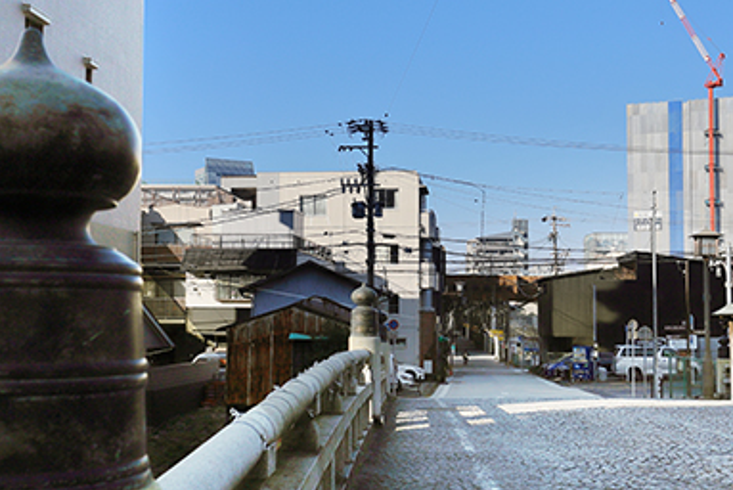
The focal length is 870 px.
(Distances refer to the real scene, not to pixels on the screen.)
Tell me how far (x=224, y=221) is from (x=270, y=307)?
16741 millimetres

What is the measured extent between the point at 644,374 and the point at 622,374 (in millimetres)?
6237

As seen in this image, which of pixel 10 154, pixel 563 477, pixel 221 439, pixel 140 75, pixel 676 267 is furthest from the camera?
pixel 676 267

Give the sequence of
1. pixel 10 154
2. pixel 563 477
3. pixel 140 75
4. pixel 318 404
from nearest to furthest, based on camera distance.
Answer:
1. pixel 10 154
2. pixel 318 404
3. pixel 563 477
4. pixel 140 75

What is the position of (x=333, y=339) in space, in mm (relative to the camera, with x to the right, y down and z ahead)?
(-1178, 3449, 31453)

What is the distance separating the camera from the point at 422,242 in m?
61.9

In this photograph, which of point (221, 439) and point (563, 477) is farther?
point (563, 477)

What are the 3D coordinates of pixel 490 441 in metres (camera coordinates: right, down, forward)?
(1.68, 2.64, 11.58)

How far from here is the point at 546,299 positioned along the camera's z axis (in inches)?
2700

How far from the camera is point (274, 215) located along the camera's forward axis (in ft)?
187

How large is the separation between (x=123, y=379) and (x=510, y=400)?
60.6ft

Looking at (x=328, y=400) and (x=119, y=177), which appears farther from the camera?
(x=328, y=400)

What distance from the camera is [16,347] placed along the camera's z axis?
1.56m

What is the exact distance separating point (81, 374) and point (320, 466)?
13.7ft

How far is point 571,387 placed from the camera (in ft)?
148

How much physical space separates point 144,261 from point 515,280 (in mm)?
26583

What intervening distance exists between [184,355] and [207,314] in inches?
131

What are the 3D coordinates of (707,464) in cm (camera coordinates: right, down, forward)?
(363, 234, 912)

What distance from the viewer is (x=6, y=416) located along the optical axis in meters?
1.54

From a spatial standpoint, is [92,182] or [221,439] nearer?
[92,182]

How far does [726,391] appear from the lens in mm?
30634

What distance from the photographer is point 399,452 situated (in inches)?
427

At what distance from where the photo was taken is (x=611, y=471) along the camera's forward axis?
8824mm
